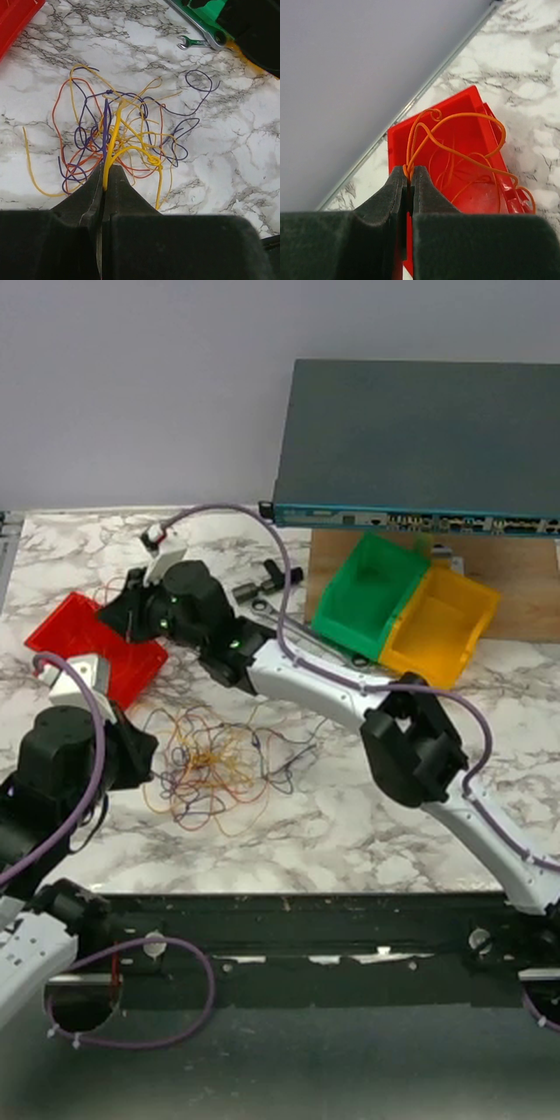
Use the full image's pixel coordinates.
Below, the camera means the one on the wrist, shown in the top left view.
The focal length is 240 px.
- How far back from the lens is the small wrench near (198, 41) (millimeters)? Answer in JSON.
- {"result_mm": 436}
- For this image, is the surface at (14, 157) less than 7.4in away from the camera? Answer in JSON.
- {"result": false}
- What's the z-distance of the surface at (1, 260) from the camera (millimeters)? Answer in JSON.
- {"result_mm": 28}
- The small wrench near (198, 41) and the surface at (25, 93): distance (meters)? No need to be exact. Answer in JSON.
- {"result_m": 0.31}
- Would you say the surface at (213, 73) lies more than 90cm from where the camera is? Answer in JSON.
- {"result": false}
